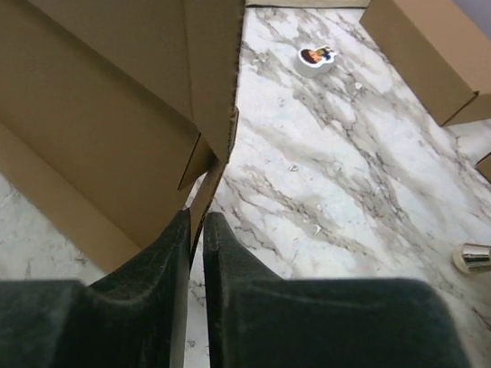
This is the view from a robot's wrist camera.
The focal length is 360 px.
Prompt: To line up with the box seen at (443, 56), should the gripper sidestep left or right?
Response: right

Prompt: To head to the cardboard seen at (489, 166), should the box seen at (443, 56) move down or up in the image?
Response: down

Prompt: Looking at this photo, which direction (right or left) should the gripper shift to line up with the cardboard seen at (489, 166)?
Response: right

